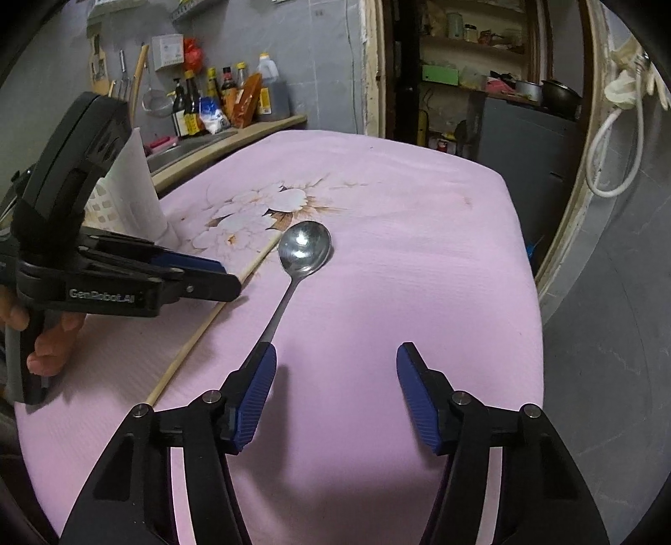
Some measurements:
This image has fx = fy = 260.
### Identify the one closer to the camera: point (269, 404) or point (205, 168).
point (269, 404)

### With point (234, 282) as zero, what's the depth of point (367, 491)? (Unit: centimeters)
-8.0cm

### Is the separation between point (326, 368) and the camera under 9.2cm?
nope

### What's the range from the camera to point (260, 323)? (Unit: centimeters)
15.8cm

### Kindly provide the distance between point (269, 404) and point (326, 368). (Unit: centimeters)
3.6cm

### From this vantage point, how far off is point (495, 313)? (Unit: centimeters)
14.1cm

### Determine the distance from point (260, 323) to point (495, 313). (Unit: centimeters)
15.1cm

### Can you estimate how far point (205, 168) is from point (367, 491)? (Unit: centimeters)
60.6cm

